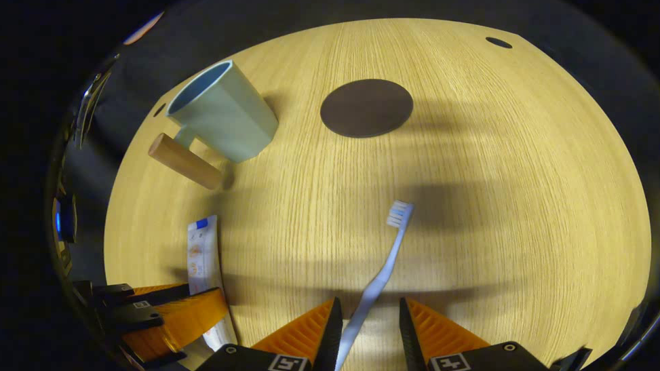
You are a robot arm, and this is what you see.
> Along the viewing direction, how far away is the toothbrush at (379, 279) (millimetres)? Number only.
125
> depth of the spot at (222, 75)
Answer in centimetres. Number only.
12.6
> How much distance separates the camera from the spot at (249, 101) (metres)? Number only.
0.161
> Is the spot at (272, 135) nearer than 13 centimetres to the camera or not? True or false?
false
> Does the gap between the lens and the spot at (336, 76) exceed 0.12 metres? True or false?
true
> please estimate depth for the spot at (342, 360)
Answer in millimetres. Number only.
107
